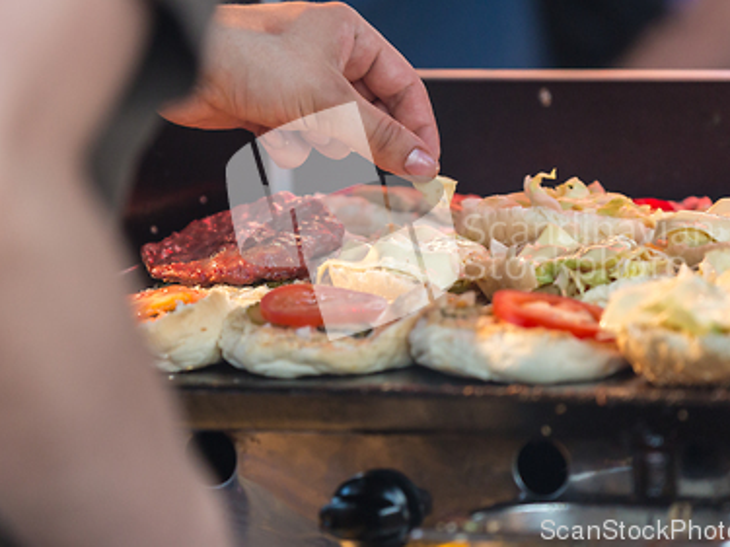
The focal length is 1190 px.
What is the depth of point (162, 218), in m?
0.86
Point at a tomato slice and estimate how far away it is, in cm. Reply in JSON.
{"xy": [320, 306], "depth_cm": 59.9}
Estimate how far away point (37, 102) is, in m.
0.38
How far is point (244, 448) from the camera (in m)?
0.56
